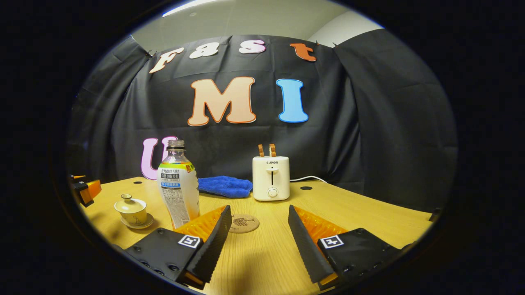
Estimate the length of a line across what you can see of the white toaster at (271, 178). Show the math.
Actual size ~ 14.4 cm
Edge pixels: (252, 178), (289, 178)
Apparent size = 289 - 252 = 37 px
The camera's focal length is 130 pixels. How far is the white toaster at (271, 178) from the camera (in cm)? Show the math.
Depth = focal length * actual size / apparent size = 130 * 14.4 / 37 = 50.6 cm
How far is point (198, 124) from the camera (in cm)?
76.1
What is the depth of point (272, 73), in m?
0.793
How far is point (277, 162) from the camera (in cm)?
50.1
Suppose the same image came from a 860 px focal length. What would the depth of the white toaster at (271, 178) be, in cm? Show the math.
Depth = focal length * actual size / apparent size = 860 * 14.4 / 37 = 334.7 cm
